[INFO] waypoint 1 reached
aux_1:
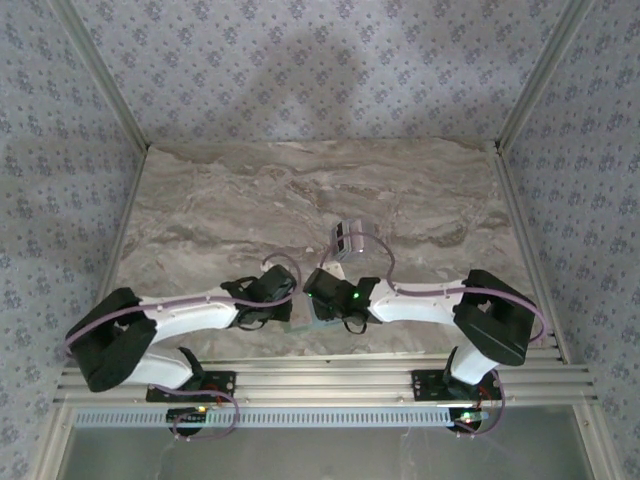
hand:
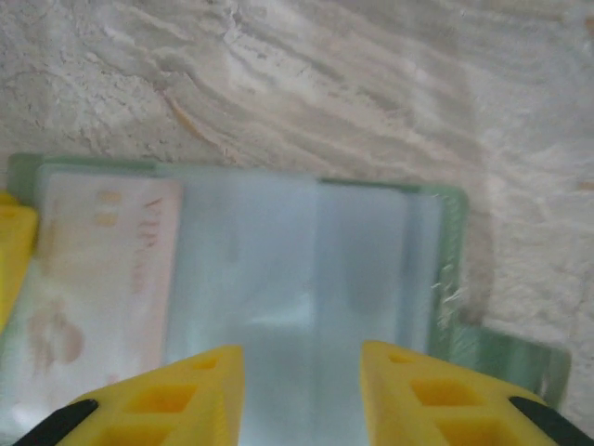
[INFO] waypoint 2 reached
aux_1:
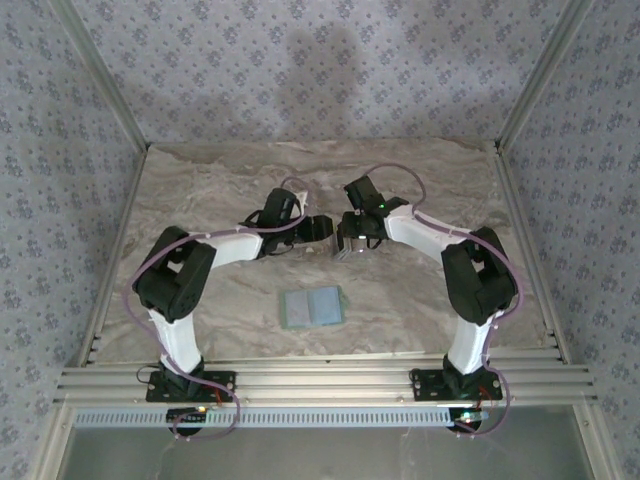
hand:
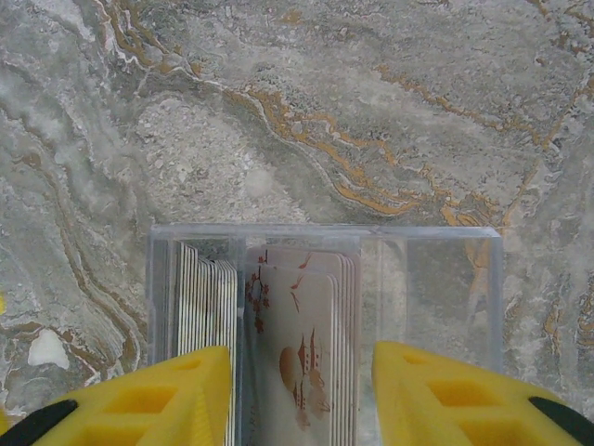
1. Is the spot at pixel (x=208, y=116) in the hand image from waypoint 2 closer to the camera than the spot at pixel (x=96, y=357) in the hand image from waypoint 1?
No
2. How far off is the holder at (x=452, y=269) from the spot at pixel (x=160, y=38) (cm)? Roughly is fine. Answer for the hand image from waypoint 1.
13
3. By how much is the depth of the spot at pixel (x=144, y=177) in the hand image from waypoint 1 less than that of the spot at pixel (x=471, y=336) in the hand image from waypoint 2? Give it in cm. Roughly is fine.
2
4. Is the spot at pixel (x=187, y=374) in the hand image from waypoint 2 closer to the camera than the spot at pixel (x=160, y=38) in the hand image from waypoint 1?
Yes
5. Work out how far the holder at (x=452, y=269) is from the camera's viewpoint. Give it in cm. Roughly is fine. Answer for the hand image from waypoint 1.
11
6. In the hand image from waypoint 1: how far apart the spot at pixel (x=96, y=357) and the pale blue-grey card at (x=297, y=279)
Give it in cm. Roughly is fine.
7
